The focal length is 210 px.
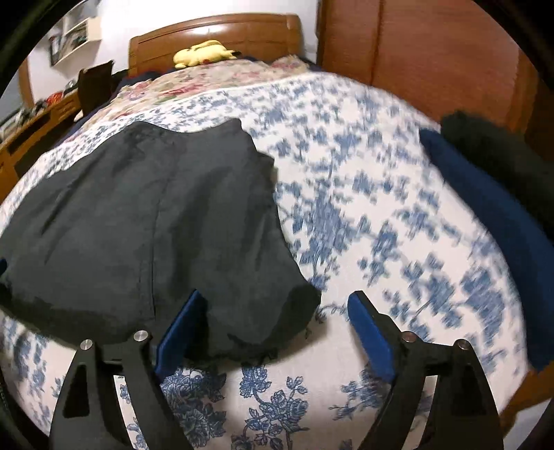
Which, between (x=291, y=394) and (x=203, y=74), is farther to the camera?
(x=203, y=74)

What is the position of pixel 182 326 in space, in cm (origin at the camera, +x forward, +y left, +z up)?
(8.5, 4.2, -4.0)

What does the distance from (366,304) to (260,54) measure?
1.917 metres

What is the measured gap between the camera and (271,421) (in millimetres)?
94

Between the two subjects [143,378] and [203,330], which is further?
[203,330]

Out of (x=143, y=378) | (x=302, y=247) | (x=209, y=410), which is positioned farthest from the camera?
(x=302, y=247)

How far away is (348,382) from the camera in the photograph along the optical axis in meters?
0.107

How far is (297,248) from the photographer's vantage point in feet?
0.608

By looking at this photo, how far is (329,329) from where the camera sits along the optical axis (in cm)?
13.4

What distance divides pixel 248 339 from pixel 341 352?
65mm

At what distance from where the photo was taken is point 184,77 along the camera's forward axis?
112.7cm

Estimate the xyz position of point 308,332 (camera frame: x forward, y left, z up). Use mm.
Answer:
(133, -22, -64)

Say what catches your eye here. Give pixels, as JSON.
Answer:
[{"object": "garment", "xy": [145, 225]}, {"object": "folded navy cloth", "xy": [492, 222]}]

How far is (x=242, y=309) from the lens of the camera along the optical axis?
0.370ft

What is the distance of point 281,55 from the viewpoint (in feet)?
4.376

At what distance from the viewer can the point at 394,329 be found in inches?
2.96

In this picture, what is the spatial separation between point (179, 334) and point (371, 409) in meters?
0.121

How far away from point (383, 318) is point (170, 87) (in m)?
1.586
